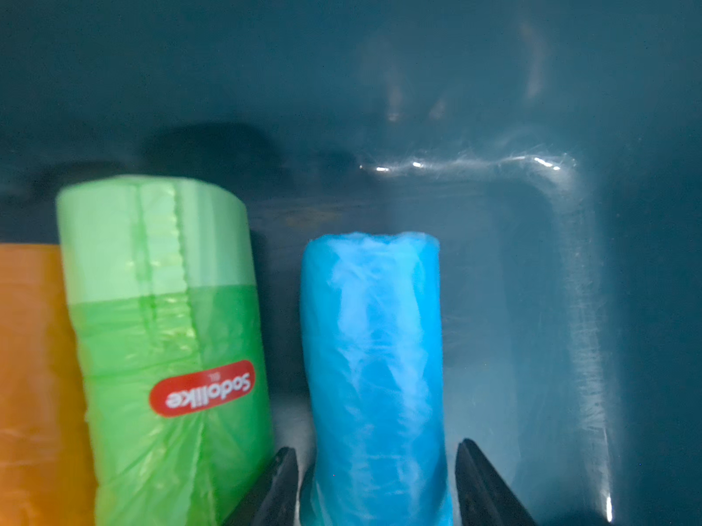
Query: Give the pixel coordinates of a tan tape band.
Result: not in frame
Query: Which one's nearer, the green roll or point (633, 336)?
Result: green roll
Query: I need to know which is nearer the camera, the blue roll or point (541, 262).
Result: blue roll
